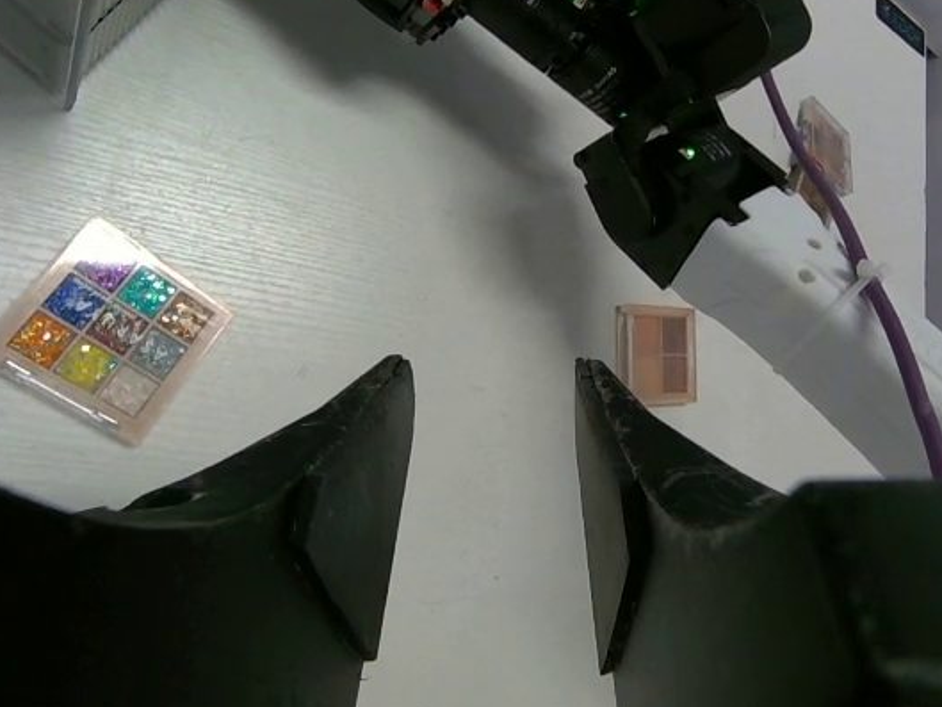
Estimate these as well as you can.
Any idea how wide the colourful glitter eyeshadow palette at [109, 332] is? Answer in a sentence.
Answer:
From the image, the width of the colourful glitter eyeshadow palette at [109, 332] is estimated at 7.0 centimeters.
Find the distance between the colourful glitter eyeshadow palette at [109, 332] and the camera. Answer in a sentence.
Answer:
The camera sees the colourful glitter eyeshadow palette at [109, 332] at a depth of 29.6 centimeters.
